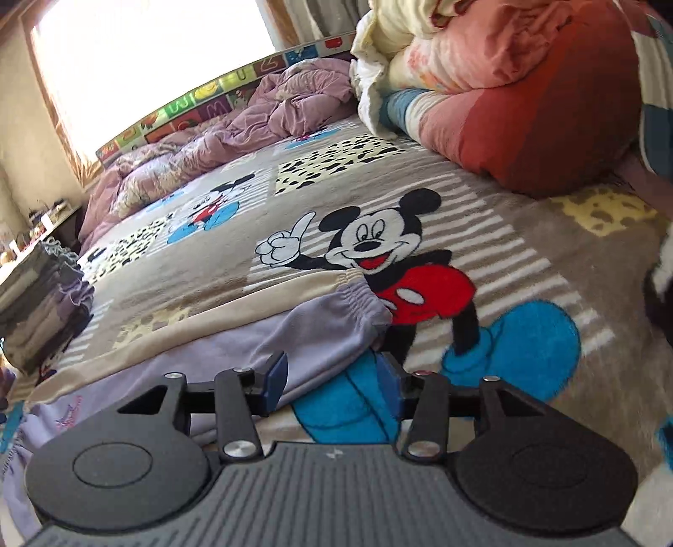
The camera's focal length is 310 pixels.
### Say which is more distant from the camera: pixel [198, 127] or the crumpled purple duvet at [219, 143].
Pixel [198, 127].

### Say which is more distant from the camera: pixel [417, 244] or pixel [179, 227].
Pixel [179, 227].

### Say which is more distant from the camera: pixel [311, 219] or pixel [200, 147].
Pixel [200, 147].

